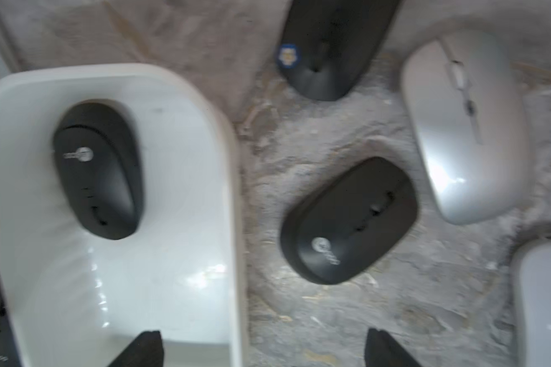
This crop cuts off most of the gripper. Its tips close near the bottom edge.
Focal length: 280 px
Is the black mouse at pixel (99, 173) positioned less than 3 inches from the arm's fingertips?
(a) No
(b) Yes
(a) No

